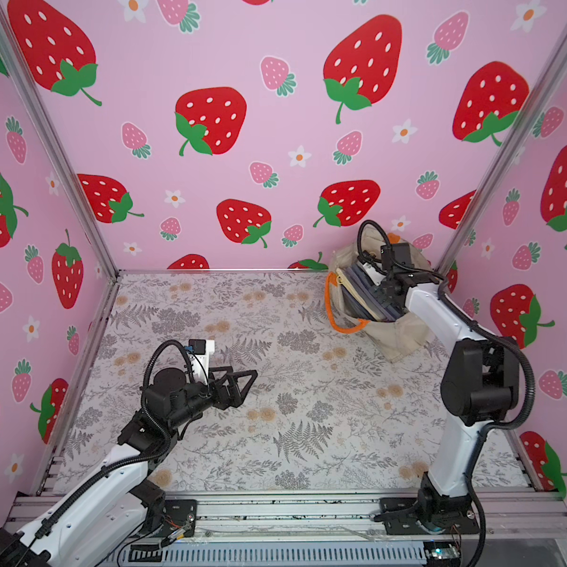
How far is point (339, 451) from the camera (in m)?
0.85
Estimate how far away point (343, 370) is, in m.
0.99
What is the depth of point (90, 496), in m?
0.49
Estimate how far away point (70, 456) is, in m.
0.84
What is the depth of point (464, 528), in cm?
73.9
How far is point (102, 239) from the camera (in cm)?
114.8
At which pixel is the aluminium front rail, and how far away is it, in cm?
(512, 530), 74.5 cm
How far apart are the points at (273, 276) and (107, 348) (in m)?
0.59
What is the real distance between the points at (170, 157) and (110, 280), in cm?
53.6
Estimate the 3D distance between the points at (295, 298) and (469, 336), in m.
0.65
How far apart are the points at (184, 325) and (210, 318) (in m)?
0.09
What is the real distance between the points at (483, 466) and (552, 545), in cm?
17.6
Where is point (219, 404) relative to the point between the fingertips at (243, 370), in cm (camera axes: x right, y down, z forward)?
-4.6, 5.3, -8.0
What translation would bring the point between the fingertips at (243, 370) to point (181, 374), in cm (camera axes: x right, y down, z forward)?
-10.6, -2.0, -14.9
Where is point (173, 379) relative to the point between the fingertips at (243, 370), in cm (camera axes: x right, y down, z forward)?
-11.7, -1.3, -16.0
